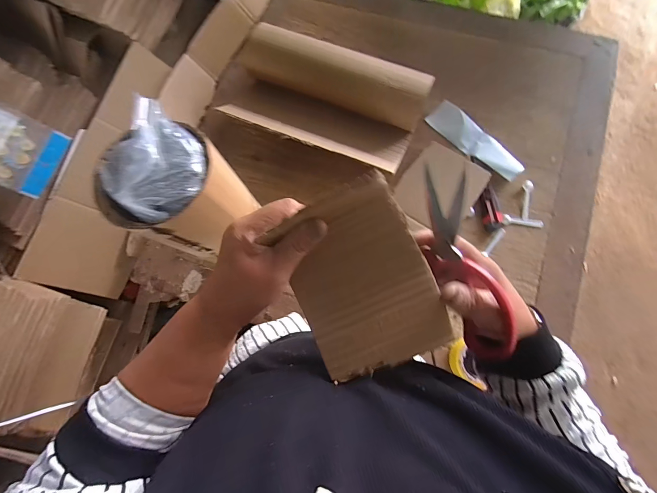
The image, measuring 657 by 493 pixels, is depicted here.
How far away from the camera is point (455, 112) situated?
0.777 meters

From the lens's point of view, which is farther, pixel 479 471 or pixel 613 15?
pixel 613 15

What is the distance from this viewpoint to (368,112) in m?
0.815

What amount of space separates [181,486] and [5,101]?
773mm

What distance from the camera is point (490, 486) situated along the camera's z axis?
18.6 centimetres

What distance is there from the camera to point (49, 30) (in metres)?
0.655

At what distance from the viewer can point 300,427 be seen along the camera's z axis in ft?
0.671

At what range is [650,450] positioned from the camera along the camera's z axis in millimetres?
1120

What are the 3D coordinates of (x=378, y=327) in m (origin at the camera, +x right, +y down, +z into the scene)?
(0.043, 0.069, 0.272)

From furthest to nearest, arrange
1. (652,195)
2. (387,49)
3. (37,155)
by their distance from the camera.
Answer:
(652,195)
(387,49)
(37,155)

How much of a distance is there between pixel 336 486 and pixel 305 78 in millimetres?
834

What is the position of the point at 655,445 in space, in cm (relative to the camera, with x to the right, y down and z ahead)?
(114.3, 69.5, 111.0)

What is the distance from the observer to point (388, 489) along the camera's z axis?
0.175m

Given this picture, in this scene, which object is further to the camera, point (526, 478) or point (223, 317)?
point (223, 317)

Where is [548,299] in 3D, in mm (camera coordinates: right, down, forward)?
(474, 113, 686)

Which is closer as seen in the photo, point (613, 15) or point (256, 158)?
point (256, 158)

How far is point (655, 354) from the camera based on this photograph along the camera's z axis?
117.8cm

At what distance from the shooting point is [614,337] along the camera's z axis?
1.208m

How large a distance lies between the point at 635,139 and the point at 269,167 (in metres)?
1.508

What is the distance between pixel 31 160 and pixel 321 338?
718 millimetres

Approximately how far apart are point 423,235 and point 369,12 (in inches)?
32.64

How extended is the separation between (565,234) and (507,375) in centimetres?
55.7

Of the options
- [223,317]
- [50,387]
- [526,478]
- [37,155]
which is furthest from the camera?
[50,387]
